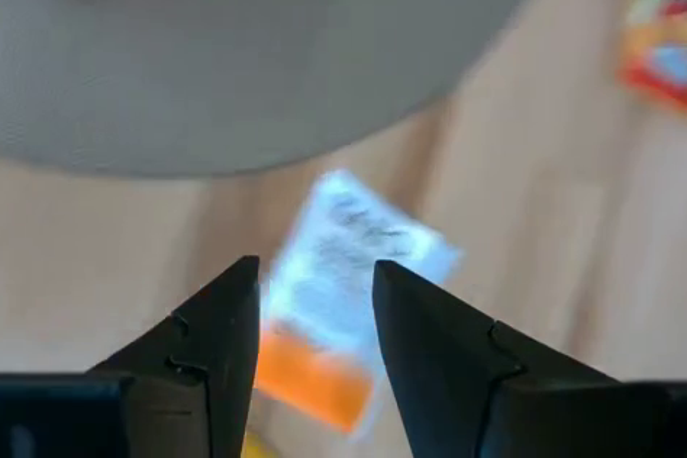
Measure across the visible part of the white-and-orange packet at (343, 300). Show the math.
Real size: about 8.1 cm
Opposite edges: (289, 405), (393, 208)
Size in the image = sqrt((393 - 289)^2 + (405 - 208)^2) = 223 px
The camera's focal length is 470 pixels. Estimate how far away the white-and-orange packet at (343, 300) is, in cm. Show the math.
Distance from the camera = focal length * real size / size in the image = 470 * 8.1 / 223 = 17.1 cm
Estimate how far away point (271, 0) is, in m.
0.17
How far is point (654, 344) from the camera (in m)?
0.22
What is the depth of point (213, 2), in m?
0.16
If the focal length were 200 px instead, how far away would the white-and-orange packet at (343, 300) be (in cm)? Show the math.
Distance from the camera = focal length * real size / size in the image = 200 * 8.1 / 223 = 7.3 cm
